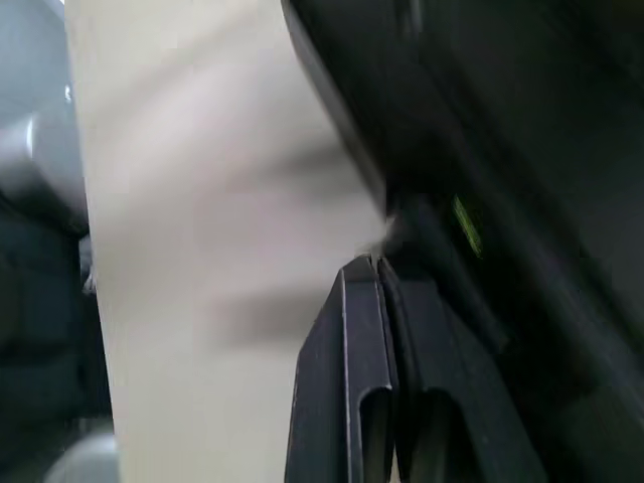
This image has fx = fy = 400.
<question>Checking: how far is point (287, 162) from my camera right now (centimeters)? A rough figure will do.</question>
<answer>I'd say 12cm.</answer>
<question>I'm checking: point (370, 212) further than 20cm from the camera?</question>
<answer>No</answer>
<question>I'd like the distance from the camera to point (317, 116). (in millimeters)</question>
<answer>Maybe 126mm.</answer>
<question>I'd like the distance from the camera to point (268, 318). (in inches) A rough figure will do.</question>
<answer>4in.</answer>
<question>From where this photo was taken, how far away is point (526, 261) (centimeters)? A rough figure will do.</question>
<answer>Close to 7cm.</answer>
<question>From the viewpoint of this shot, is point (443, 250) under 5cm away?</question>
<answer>No</answer>
